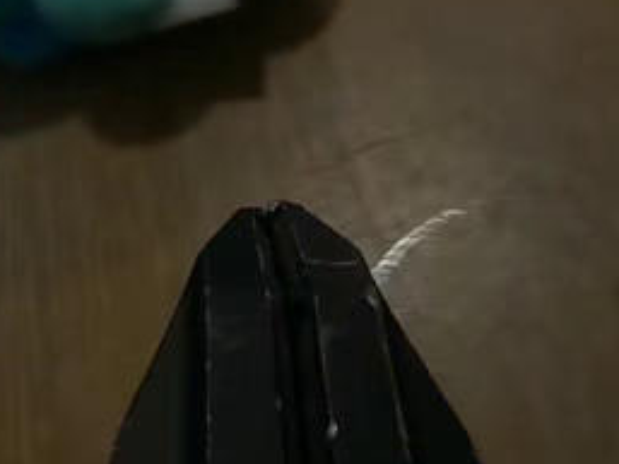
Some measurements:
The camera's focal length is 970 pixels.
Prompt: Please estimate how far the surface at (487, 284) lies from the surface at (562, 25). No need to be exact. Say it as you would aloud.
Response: two inches

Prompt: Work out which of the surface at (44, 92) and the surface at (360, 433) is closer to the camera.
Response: the surface at (360, 433)

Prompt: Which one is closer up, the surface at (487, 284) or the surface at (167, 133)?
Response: the surface at (487, 284)

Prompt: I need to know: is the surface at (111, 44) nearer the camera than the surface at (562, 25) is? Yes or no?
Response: no

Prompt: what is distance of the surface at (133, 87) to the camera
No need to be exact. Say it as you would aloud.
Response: seven inches

